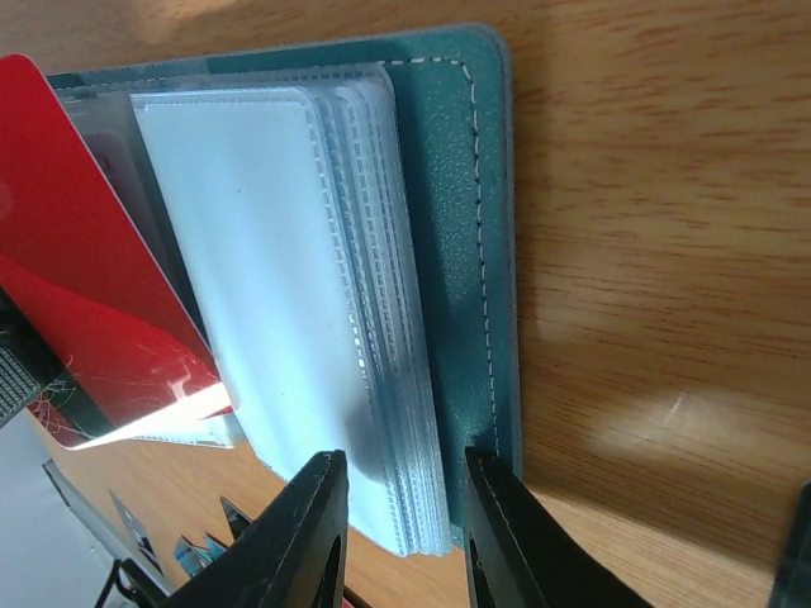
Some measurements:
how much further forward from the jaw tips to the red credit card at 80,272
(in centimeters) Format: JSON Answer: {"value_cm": 2.8}
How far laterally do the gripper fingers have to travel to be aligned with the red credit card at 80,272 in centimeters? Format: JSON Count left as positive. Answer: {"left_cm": 7.1}
